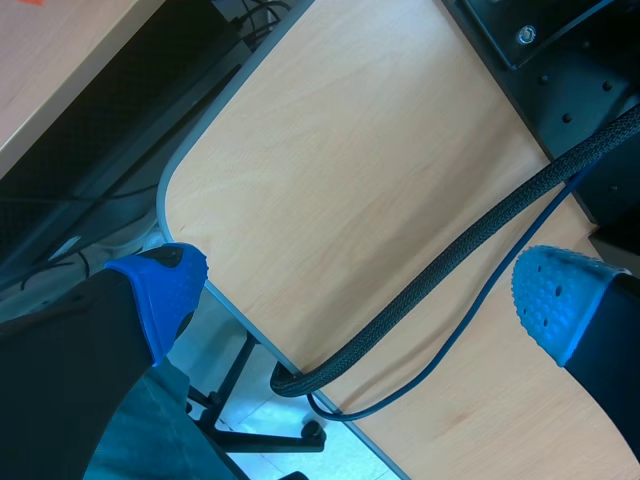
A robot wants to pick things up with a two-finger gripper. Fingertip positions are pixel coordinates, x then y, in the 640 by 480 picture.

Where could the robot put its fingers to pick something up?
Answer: [[367, 388], [382, 414]]

